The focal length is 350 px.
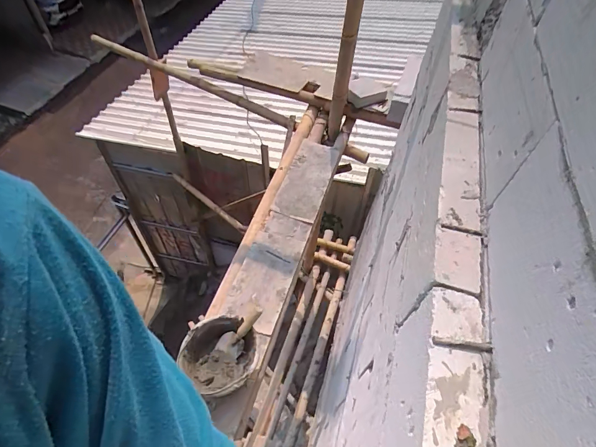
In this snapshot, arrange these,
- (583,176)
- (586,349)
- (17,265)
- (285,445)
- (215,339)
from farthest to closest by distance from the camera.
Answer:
1. (285,445)
2. (215,339)
3. (583,176)
4. (586,349)
5. (17,265)

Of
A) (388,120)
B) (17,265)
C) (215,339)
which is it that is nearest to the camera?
(17,265)

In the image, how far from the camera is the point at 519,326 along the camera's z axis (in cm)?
41.6

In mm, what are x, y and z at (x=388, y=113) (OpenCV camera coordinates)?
(524, -635, 2015)

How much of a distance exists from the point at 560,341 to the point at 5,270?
441 millimetres

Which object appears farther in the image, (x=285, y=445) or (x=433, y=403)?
(x=285, y=445)

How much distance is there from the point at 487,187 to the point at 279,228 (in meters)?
1.105

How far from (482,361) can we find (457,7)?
1156mm

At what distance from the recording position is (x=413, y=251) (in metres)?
0.741

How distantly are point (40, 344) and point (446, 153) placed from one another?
0.739 metres

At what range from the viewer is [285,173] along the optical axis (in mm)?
1878

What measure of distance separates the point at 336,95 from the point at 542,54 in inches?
62.38

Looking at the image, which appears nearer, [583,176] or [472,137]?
[583,176]

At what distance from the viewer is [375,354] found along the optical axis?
851mm

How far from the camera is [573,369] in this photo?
0.320 m

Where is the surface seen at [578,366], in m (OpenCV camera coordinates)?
(0.252, 0.128, 0.314)

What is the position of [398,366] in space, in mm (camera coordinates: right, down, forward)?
(179, 255, 623)

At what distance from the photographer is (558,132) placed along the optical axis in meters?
0.452

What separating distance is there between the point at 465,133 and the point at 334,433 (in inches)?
40.11

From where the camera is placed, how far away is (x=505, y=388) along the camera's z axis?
42.2 centimetres

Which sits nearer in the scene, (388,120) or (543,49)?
(543,49)

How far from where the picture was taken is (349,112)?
6.932ft

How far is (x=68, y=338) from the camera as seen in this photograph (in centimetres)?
13.5
